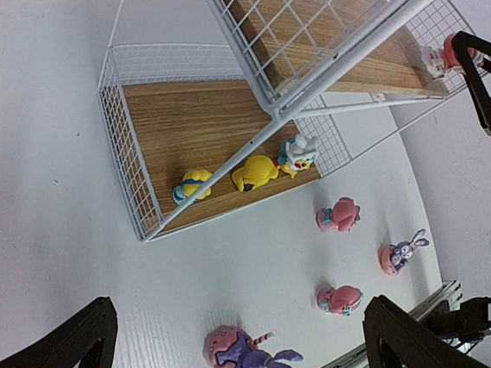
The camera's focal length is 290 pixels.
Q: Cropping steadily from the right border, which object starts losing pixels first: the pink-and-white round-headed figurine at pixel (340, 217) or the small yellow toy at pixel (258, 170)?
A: The pink-and-white round-headed figurine
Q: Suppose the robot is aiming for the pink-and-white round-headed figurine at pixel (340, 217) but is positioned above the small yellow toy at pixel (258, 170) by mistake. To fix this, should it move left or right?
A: Right
